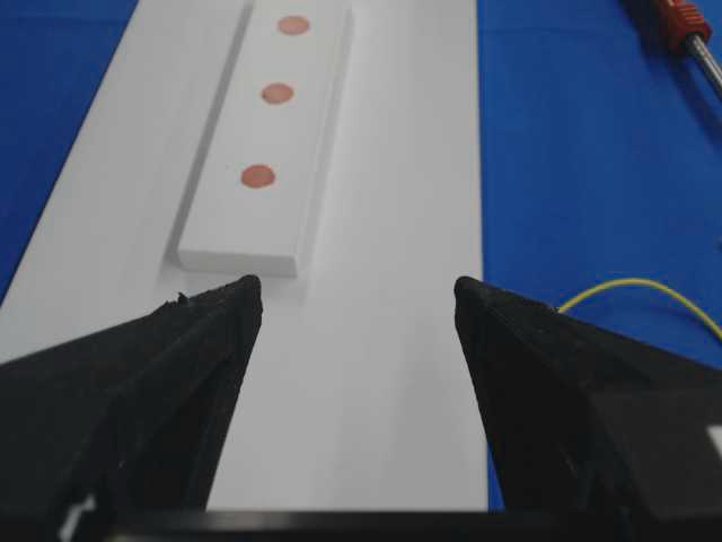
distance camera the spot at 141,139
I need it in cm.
38.1cm
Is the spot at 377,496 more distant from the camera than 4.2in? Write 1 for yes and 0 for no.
1
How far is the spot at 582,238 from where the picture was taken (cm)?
34.9cm
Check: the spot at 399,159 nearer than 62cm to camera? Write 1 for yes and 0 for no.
1
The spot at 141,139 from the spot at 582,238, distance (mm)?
232mm
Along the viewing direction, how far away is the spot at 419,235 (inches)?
13.6in
